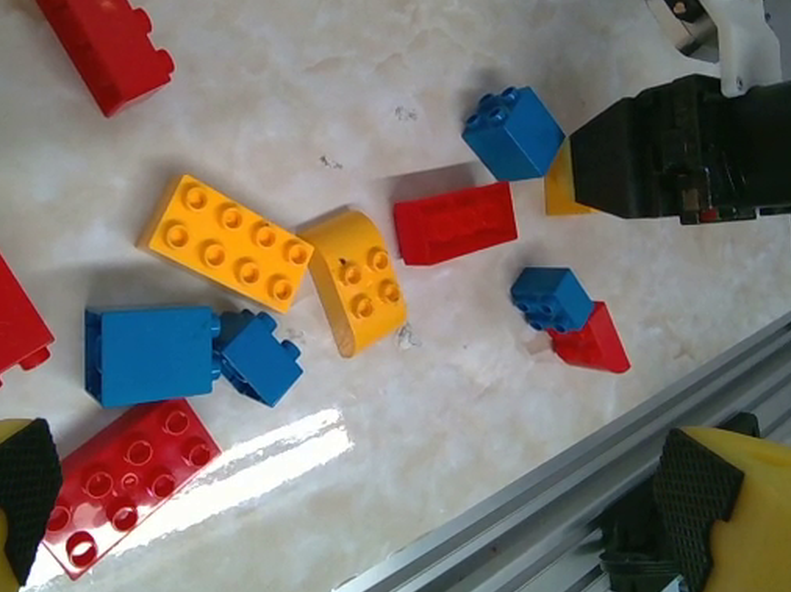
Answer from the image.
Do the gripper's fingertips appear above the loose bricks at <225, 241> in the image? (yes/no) No.
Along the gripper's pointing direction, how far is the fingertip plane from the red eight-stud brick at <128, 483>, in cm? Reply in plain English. The axial distance from the jaws to the red eight-stud brick at <128, 483> is 8.5 cm.
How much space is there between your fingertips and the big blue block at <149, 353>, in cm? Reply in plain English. The distance from the fingertips to the big blue block at <149, 353> is 13.8 cm.
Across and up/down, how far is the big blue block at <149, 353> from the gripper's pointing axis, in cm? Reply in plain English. The sideways and vertical offset from the gripper's axis to the big blue block at <149, 353> is 7.2 cm to the left and 5.9 cm down.
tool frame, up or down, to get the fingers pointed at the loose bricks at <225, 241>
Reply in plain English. In the end effector's frame, the vertical direction toward the loose bricks at <225, 241> is down.
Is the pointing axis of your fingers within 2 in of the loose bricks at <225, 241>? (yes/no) no
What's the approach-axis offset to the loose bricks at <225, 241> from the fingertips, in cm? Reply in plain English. Moving straight along its axis, the tool tip reaches the level of the loose bricks at <225, 241> after 14.5 cm.
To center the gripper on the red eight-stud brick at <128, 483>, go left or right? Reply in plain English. Horizontally, the red eight-stud brick at <128, 483> is offset from the gripper to the left.
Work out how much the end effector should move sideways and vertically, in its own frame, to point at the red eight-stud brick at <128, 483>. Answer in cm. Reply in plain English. To line the gripper up with the red eight-stud brick at <128, 483> in its own frame, it should move 8.1 cm to the left and 10.4 cm down.
